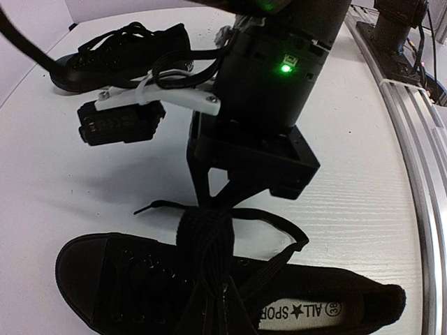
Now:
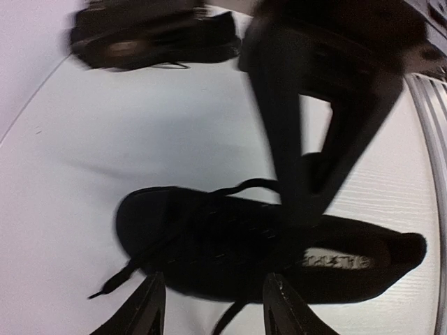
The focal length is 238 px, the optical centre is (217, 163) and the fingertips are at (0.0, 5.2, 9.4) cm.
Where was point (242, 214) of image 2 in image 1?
[184, 269]
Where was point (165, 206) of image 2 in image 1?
[104, 257]
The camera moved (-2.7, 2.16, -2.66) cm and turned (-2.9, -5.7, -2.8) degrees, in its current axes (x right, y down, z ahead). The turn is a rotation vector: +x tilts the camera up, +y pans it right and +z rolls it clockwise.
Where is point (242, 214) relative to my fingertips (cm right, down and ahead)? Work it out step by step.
Match in image 1: (184, 269)
Lens distortion: too large to triangulate
Depth ≈ 17.2 cm
Right of the camera = (x - centre x) × depth / focal length = (242 - 217) × 17.2 / 238 = 1.8 cm
Down from the camera = (y - centre y) × depth / focal length = (214 - 163) × 17.2 / 238 = 3.7 cm
Offset = (right, down, depth) - fingertips = (1.8, 3.7, 17.2) - (0.0, 5.2, 9.4) = (1.8, -1.5, 7.8) cm
Between the fingers? no
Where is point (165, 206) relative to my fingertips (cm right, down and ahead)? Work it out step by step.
Match in image 1: (104, 257)
Lens distortion: too large to triangulate
Depth ≈ 18.5 cm
Right of the camera ≈ -4.2 cm
Down from the camera ≈ 3.5 cm
Offset = (right, down, depth) - fingertips = (-4.2, 3.5, 18.5) - (0.0, 5.2, 9.4) = (-4.2, -1.7, 9.1) cm
Between the fingers? no
